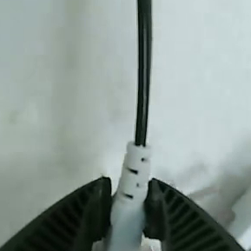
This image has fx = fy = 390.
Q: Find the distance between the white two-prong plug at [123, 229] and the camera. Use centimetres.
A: 12.8
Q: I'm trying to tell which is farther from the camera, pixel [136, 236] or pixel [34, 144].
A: pixel [34, 144]
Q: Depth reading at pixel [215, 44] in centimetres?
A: 14.6
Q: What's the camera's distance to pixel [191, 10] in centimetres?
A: 14.3
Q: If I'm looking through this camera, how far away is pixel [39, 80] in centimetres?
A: 15.4
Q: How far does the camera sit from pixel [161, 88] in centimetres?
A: 15.2
